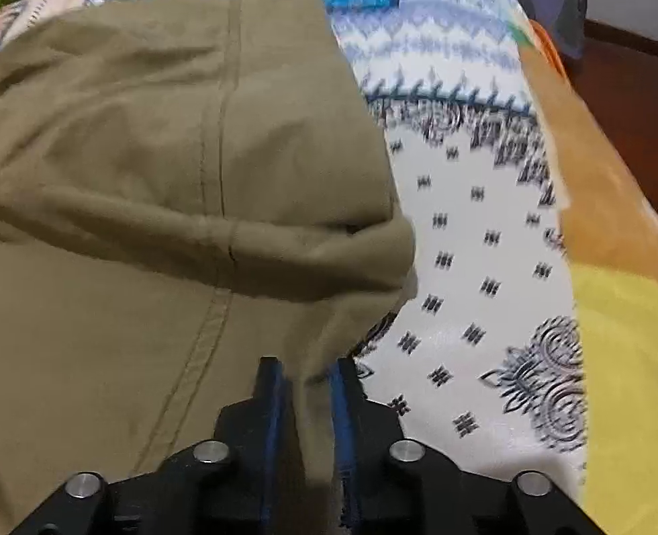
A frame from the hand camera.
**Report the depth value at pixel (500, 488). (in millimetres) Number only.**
70

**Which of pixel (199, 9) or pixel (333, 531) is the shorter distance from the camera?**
pixel (333, 531)

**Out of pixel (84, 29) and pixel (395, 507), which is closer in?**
pixel (395, 507)

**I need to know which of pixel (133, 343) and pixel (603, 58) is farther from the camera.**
pixel (603, 58)

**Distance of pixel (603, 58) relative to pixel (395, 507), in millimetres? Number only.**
1756

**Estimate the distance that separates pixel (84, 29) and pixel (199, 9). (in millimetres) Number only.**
84

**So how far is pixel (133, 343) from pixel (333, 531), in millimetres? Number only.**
85

